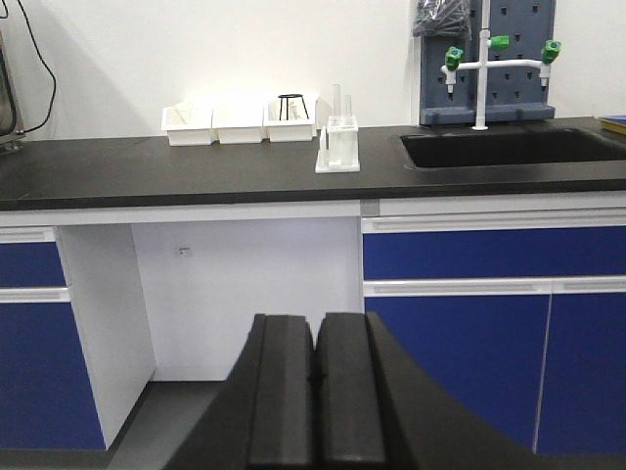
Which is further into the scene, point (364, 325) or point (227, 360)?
Point (227, 360)
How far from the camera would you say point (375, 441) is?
About 7.6 cm
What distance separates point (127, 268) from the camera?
About 139.1 cm
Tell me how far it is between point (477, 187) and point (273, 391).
About 91.9 cm
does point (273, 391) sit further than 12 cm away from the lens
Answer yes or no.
No
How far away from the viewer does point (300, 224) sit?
About 138.0 cm
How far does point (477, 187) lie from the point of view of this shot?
About 93.8 cm
